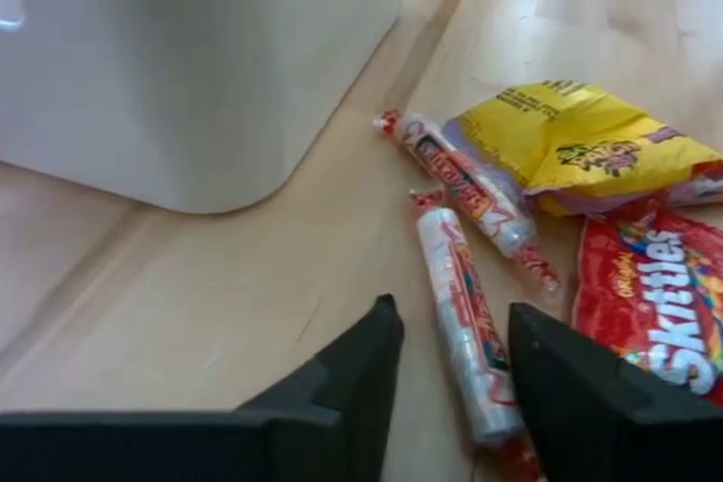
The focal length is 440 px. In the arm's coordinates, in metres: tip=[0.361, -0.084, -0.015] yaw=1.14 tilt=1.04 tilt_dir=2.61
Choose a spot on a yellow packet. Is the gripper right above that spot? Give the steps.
Yellow packet: at (588, 153)
Going straight down, the gripper lands at: (454, 320)
Gap right in the picture ≈ 0.039 m
Gap up in the picture ≈ 0.048 m
Picture right, in the arm's axes = (cos(yaw), sin(yaw)) = (cos(1.14), sin(1.14)) = (0.418, 0.909)
Picture up, in the arm's axes = (-sin(yaw), cos(yaw)) = (-0.909, 0.418)
Move = gap right · picture right + gap up · picture up = 0.039 · (0.418, 0.909) + 0.048 · (-0.909, 0.418) = (-0.027, 0.056) m
New position = tip + move = (0.361, -0.084) + (-0.027, 0.056) = (0.334, -0.028) m
Length of the move = √((-0.027)² + 0.056²) = 0.062 m
Lined up (within 0.02 m)? 0.062 ≥ 0.02, so no
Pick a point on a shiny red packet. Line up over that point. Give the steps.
Shiny red packet: at (703, 301)
Going straight down, the gripper lands at: (454, 320)
Gap right in the picture ≈ 0.069 m
Gap up in the picture ≈ 0.008 m
Picture right, in the arm's axes = (cos(yaw), sin(yaw)) = (cos(1.14), sin(1.14)) = (0.418, 0.909)
Picture up, in the arm's axes = (-sin(yaw), cos(yaw)) = (-0.909, 0.418)
Move = gap right · picture right + gap up · picture up = 0.069 · (0.418, 0.909) + 0.008 · (-0.909, 0.418) = (0.022, 0.066) m
New position = tip + move = (0.361, -0.084) + (0.022, 0.066) = (0.383, -0.018) m
Length of the move = √(0.022² + 0.066²) = 0.070 m
Lined up already (within 0.02 m)? 0.070 ≥ 0.02, so no
